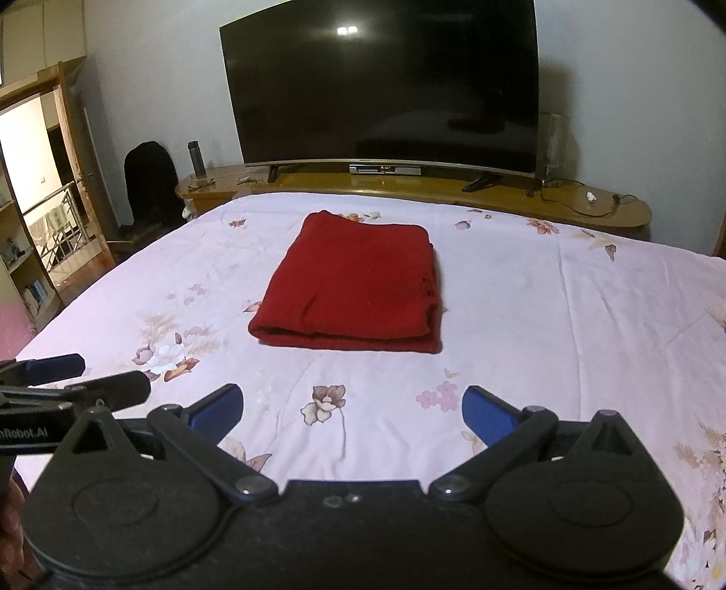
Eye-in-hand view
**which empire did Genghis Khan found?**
the Mongol Empire

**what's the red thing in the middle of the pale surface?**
It's a folded piece of red fabric, possibly a garment or towel.

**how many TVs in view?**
just one

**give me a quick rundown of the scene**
A dark gripper is in the foreground, facing a pale pink floral sheet with a folded item lying on it. Behind that, a big switched-off screen sits on a low wooden unit against a plain wall. On the left there's an open doorway with a railing beyond it.

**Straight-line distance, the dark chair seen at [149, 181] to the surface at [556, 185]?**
2.348 m

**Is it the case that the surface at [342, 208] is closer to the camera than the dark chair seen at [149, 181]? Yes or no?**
yes

